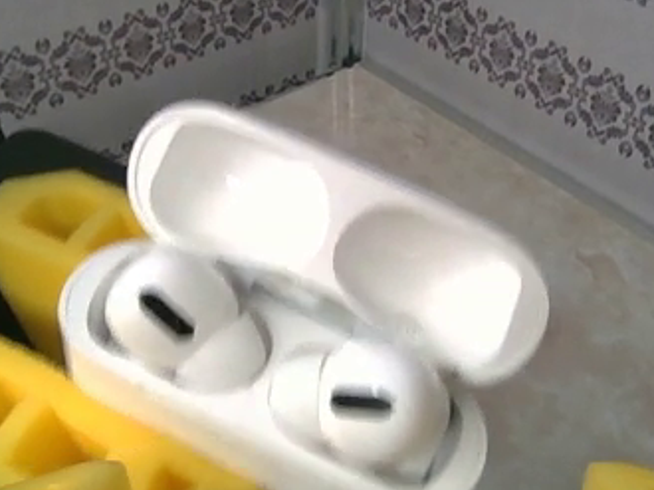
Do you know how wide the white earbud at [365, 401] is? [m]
roughly 0.014m

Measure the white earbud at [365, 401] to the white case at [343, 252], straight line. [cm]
roughly 2.2cm

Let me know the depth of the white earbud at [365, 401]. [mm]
roughly 92mm

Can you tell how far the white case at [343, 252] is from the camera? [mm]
roughly 106mm

